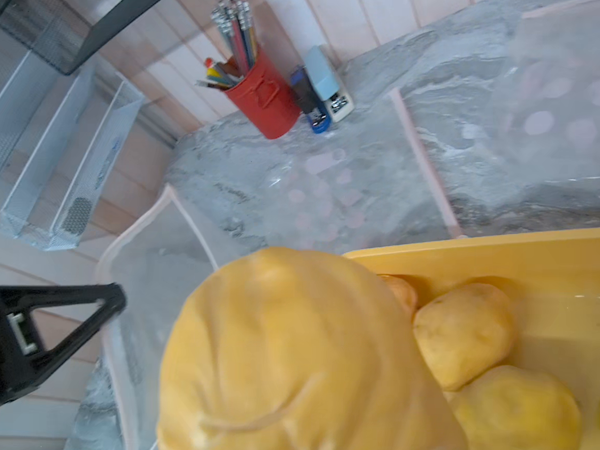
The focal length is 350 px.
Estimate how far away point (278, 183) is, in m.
0.58
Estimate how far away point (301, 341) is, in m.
0.07
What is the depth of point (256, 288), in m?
0.07
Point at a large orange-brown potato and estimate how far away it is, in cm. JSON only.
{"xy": [303, 405], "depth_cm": 6.4}
